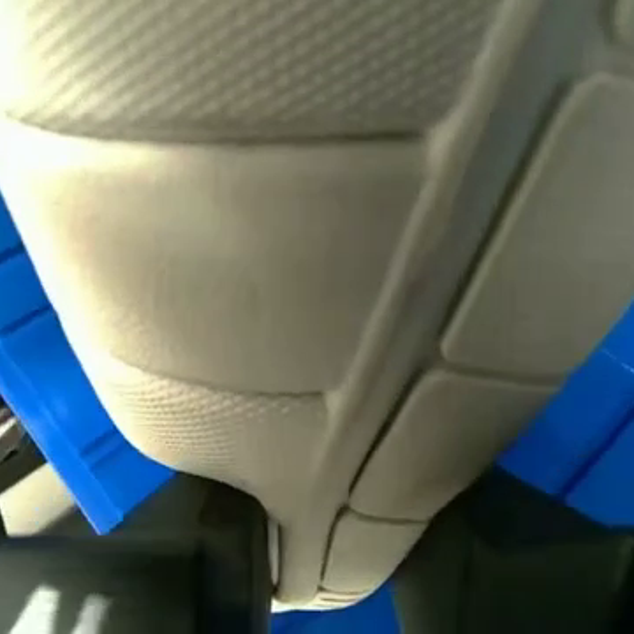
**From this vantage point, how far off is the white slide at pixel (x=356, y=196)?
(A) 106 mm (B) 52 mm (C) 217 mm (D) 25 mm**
(B)

